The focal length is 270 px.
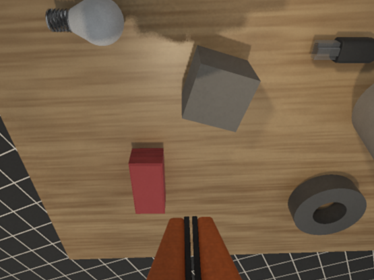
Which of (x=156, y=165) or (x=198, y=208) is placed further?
(x=198, y=208)

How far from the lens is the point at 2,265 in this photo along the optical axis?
345mm

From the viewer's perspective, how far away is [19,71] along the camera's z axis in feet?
0.659

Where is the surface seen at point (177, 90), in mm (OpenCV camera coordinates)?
(-7, -38, 213)

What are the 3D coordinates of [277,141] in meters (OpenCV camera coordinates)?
(0.081, 0.001, 0.243)

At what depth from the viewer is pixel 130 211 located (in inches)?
11.45

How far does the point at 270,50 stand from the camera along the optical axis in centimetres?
19.7

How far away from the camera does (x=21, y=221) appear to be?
29.8cm

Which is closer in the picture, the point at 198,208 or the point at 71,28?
the point at 71,28

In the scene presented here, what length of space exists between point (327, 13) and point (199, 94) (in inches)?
4.05

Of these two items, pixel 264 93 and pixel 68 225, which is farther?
pixel 68 225

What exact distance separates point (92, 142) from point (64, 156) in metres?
0.032

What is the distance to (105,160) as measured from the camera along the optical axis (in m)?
0.250

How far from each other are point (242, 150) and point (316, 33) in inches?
4.27

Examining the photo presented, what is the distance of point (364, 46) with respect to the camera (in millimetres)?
184

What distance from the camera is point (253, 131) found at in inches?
9.31

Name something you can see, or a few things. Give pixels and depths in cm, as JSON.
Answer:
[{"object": "bulb", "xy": [89, 20], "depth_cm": 15.6}, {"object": "block", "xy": [217, 89], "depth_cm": 17.1}, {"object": "plug", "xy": [348, 50], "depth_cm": 18.5}]
